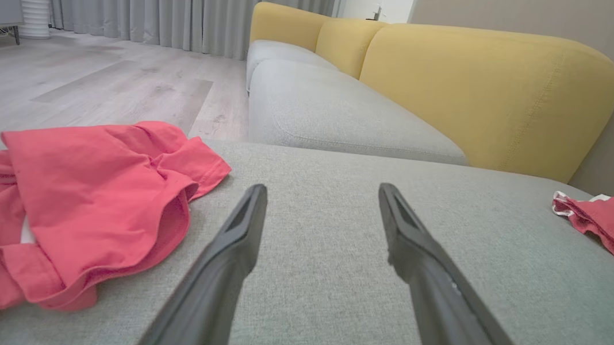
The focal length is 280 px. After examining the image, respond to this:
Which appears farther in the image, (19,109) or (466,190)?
(19,109)

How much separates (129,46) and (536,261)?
141.86 inches

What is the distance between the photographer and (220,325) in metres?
0.07

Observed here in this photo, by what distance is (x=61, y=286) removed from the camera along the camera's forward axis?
0.17 metres

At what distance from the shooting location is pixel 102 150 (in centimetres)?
24.9

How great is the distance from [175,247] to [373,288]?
15.2 centimetres

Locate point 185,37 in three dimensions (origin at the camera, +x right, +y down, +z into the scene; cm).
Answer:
(-138.7, -156.2, 327.9)

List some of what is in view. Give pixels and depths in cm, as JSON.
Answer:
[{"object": "yellow backrest", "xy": [488, 91], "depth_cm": 76.0}]

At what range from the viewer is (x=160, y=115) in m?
1.44

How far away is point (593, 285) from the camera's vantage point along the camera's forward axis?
0.26 meters

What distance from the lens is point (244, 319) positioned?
7.09 inches

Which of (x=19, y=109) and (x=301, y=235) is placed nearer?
(x=301, y=235)

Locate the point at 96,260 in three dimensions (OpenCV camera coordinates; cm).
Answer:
(-13.2, 5.6, 18.0)

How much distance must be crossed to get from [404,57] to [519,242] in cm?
109.5

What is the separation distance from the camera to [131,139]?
288 millimetres

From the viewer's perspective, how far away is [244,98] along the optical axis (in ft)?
6.49

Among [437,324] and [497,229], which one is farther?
[497,229]

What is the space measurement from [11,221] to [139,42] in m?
3.74
